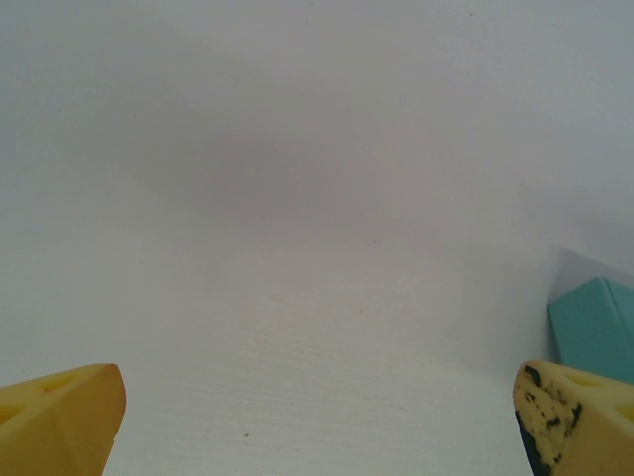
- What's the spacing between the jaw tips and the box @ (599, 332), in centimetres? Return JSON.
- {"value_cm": 21.1}
